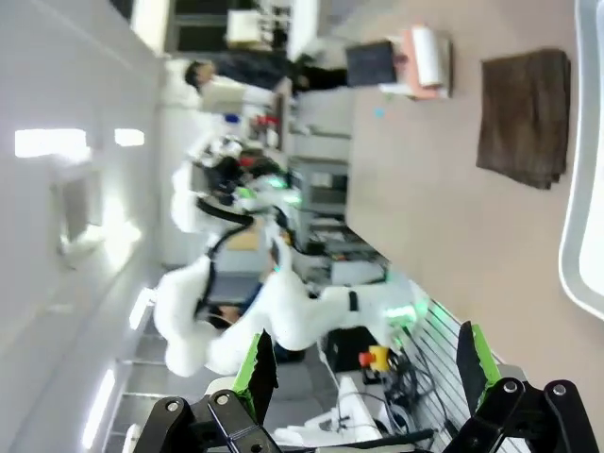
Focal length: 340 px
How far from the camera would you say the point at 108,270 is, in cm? 325.9 centimeters
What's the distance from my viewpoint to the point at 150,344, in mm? 3915 millimeters
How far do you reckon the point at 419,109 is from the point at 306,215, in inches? 65.3 inches
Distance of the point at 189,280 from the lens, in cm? 81.1 centimeters
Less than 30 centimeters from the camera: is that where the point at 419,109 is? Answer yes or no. No
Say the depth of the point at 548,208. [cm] 33.1 centimeters
